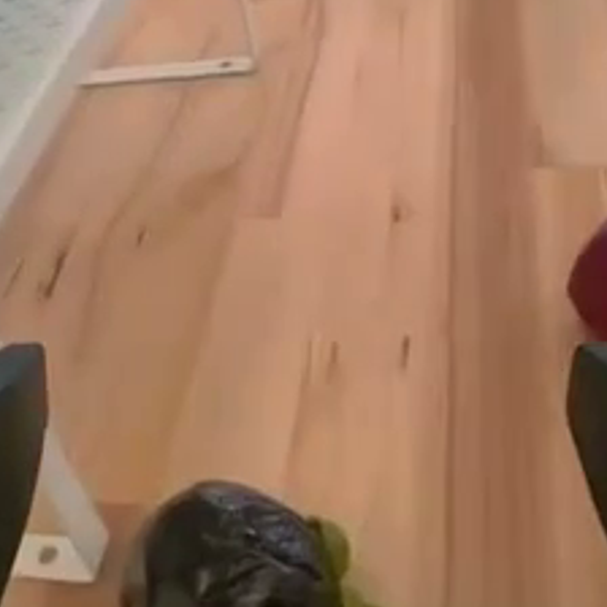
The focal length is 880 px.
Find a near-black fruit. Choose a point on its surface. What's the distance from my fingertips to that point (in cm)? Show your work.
Where the fingertips would meet: pixel (325, 384), depth ≈ 11.0 cm
Near-black fruit: pixel (237, 594), depth ≈ 21.6 cm
Forward = object depth − fingertip depth = 21.6 − 11.0 = 10.6 cm
Right of the fingertips ≈ -1.2 cm
Down from the fingertips ≈ 7.1 cm
Straight-line distance = √(forward² + right² + down²) = √(10.6² + (-1.2)² + 7.1²) = 12.8 cm
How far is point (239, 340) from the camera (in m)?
0.353
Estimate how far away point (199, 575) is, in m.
0.219
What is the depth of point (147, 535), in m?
0.236
